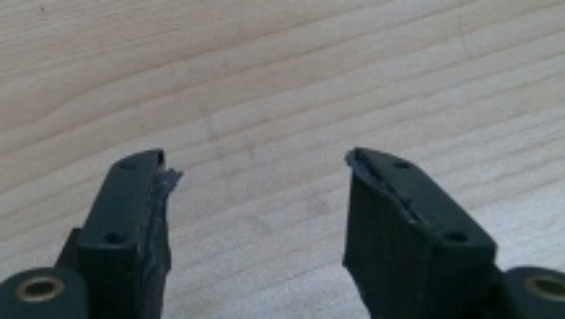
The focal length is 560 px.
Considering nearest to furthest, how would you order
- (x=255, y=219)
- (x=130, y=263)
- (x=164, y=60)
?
(x=130, y=263)
(x=255, y=219)
(x=164, y=60)

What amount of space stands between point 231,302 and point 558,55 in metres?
0.123

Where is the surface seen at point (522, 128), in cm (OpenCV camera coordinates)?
(6.6, -0.9, 16.9)

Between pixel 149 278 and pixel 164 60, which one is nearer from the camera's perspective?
pixel 149 278

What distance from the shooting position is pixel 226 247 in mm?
146

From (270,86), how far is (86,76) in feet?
0.189

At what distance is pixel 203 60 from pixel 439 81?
71 millimetres

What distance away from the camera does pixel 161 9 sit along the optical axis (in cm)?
18.5

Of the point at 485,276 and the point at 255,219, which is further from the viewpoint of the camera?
the point at 255,219

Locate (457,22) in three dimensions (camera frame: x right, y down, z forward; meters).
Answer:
(0.054, -0.043, 0.187)

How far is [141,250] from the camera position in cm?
7.6

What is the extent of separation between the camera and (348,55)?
0.585 feet

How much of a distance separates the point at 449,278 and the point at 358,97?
10.0 cm

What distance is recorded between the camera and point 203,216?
15.0 cm

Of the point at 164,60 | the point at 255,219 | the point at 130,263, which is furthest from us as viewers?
the point at 164,60

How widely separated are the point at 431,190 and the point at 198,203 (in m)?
0.077

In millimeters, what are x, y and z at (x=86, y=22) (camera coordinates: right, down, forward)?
(-65, -46, 181)

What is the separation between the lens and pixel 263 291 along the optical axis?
14.1 cm

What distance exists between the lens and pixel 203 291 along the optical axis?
5.50 inches

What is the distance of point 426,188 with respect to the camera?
0.090m

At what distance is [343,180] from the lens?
0.516 ft

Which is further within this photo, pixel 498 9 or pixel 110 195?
pixel 498 9

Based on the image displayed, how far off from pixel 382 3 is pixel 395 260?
0.123m
